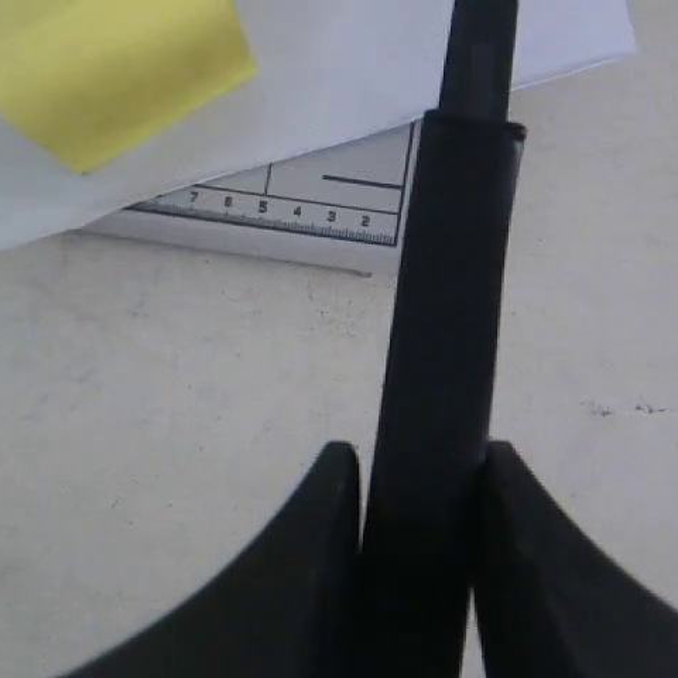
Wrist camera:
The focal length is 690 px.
**Say how far the tool tip is from the paper near (89, 76). A rough figure will do.**
Around 13 cm, I'd say.

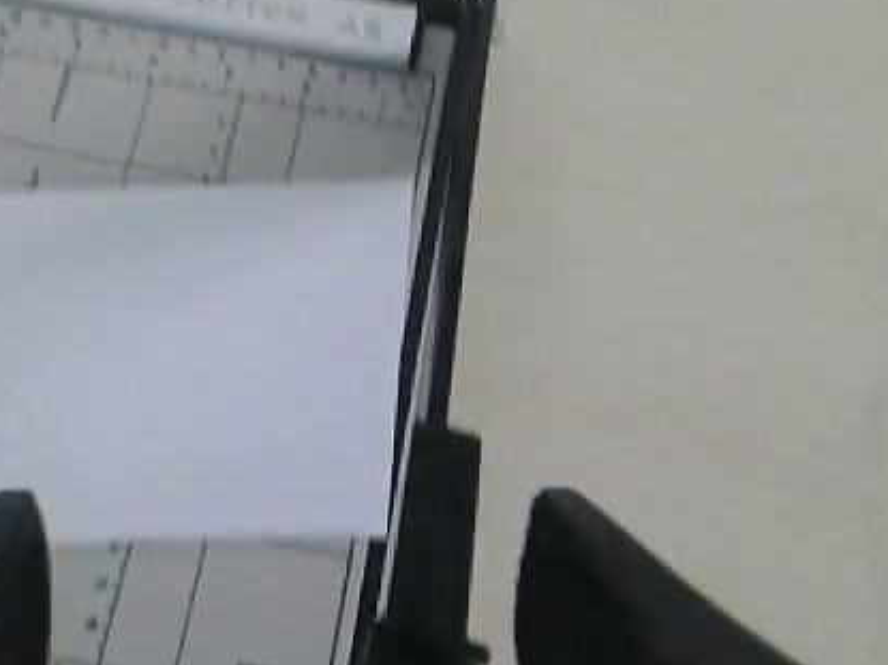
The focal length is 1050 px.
**Say how far the tool tip is from the paper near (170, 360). A rough figure will do.**
Around 19 cm, I'd say.

